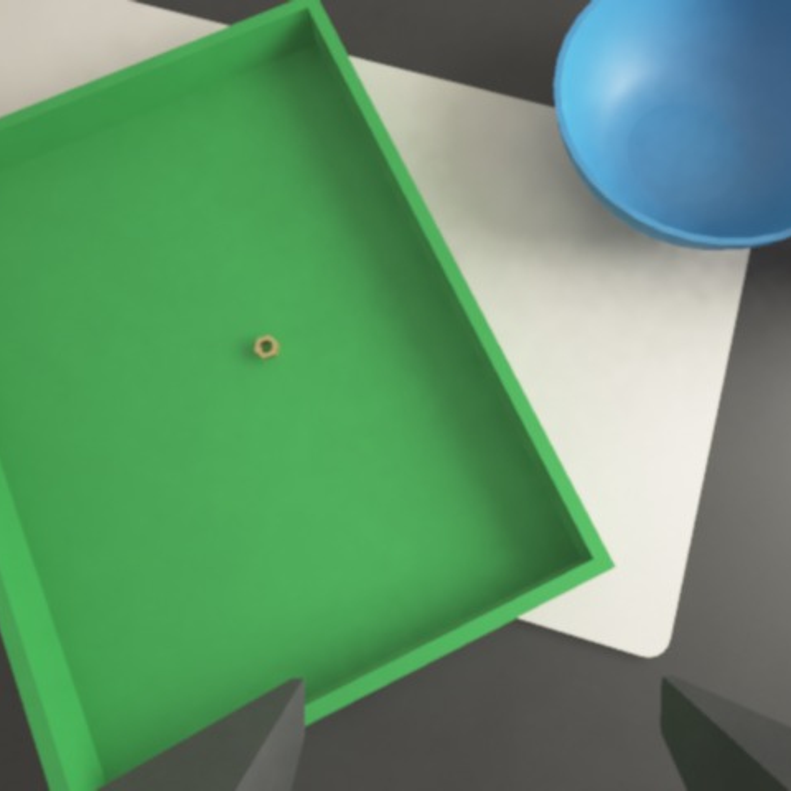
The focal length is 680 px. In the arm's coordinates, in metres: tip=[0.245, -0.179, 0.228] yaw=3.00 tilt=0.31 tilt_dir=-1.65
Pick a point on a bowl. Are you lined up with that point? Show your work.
Bowl: pixel (719, 116)
Where the gripper would land: (464, 628)
Error right in the image ≈ 0.134 m
Error up in the image ≈ 0.244 m
Image right, in the arm's axes = (cos(yaw), sin(yaw)) = (cos(3.00), sin(3.00)) = (-0.990, 0.141)
Image up, in the arm's axes = (-sin(yaw), cos(yaw)) = (-0.141, -0.990)
Move = error right × image right + error up × image up = 0.134 × (-0.990, 0.141) + 0.244 × (-0.141, -0.990) = (-0.167, -0.223) m
Target = tip + move = (0.245, -0.179) + (-0.167, -0.223) = (0.078, -0.402) m
Length of the move = √((-0.167)² + (-0.223)²) = 0.279 m
Lined up (within 0.02 m)? 0.279 ≥ 0.02, so no
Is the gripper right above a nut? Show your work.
Nut: pixel (261, 345)
Where the gripper would land: (464, 628)
Error right in the image ≈ -0.092 m
Error up in the image ≈ 0.123 m
Image right, in the arm's axes = (cos(yaw), sin(yaw)) = (cos(3.00), sin(3.00)) = (-0.990, 0.141)
Image up, in the arm's axes = (-sin(yaw), cos(yaw)) = (-0.141, -0.990)
Move = error right × image right + error up × image up = -0.092 × (-0.990, 0.141) + 0.123 × (-0.141, -0.990) = (0.074, -0.135) m
Target = tip + move = (0.245, -0.179) + (0.074, -0.135) = (0.319, -0.314) m
Length of the move = √(0.074² + (-0.135)²) = 0.154 m
Lined up (within 0.02 m)? 0.154 ≥ 0.02, so no
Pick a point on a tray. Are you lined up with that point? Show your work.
Tray: pixel (200, 454)
Where the gripper would land: (464, 628)
Error right in the image ≈ -0.117 m
Error up in the image ≈ 0.073 m
Image right, in the arm's axes = (cos(yaw), sin(yaw)) = (cos(3.00), sin(3.00)) = (-0.990, 0.141)
Image up, in the arm's axes = (-sin(yaw), cos(yaw)) = (-0.141, -0.990)
Move = error right × image right + error up × image up = -0.117 × (-0.990, 0.141) + 0.073 × (-0.141, -0.990) = (0.106, -0.089) m
Target = tip + move = (0.245, -0.179) + (0.106, -0.089) = (0.351, -0.268) m
Length of the move = √(0.106² + (-0.089)²) = 0.138 m
Lined up (within 0.02 m)? 0.138 ≥ 0.02, so no
